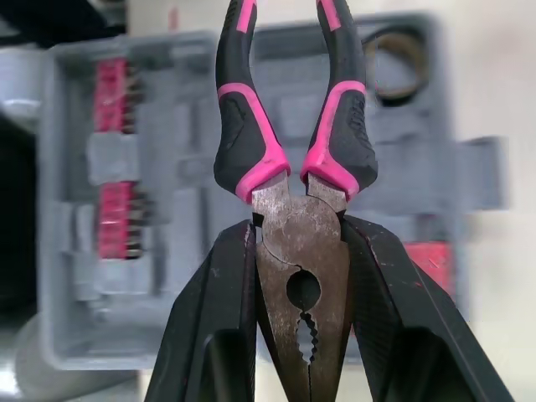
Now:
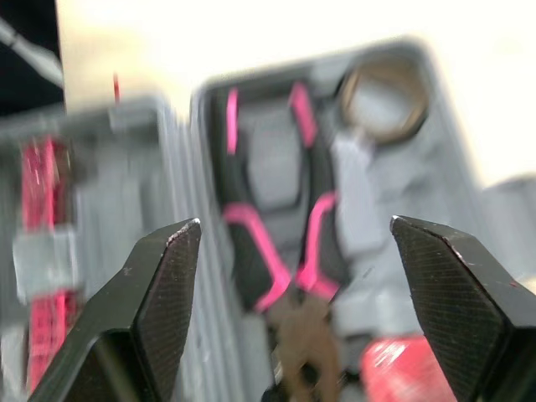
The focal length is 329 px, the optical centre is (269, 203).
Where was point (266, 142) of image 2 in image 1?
[296, 86]
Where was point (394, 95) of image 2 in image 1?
[404, 62]
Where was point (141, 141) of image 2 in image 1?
[193, 69]
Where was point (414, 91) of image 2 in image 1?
[420, 60]
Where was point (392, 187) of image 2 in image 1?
[389, 134]
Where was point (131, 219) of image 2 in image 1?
[182, 133]
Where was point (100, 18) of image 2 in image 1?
out of view
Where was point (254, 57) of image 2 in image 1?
[294, 12]
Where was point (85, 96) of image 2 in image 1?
[146, 25]
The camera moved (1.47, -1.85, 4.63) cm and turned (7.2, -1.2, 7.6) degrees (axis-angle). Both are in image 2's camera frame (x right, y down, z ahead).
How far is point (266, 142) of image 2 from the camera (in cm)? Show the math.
Match in image 1: (296, 86)
Lens distortion: small
With the camera's turn undone = (296, 86) rotated by (-7.2, 1.2, -7.6) degrees = (289, 128)
Shift in x = 289 − 266 = 23 px
Pixels from centre = 289 − 269 = 20 px
Depth = (focal length × move right − pixels from centre × move ahead) ÷ shift = (329 × 1.47 − 20 × 4.63) ÷ 23 = (483.63 − 92.6) ÷ 23 = 391.03 ÷ 23 = 17.0 cm
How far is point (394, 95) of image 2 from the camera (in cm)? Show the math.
Match in image 1: (404, 62)
Lens distortion: small
With the camera's turn undone = (404, 62) rotated by (-7.2, 1.2, -7.6) degrees = (389, 92)
Shift in x = 389 − 394 = -5 px, too small to triangulate
Estimated depth ≈ 15.7 cm
